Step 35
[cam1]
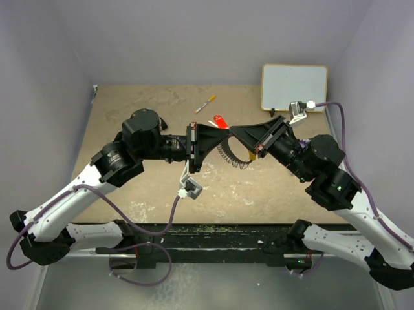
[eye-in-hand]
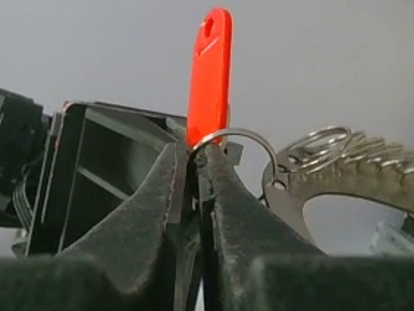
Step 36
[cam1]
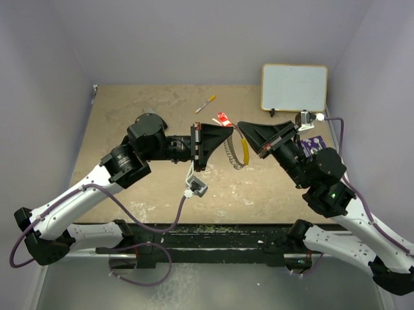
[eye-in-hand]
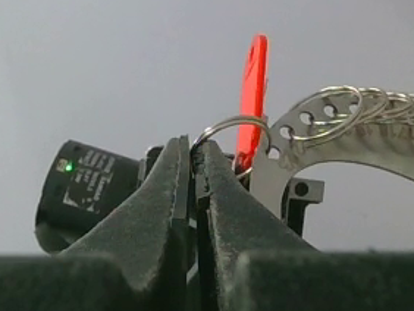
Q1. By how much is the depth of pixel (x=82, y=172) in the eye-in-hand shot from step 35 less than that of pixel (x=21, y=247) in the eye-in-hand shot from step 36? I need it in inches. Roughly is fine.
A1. 23 inches

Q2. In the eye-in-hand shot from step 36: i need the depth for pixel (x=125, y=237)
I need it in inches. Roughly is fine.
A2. 3 inches

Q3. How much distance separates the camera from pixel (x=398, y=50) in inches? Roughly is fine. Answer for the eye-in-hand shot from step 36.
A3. 31 inches

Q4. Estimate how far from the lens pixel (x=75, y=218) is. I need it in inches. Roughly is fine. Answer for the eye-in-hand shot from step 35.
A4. 9 inches

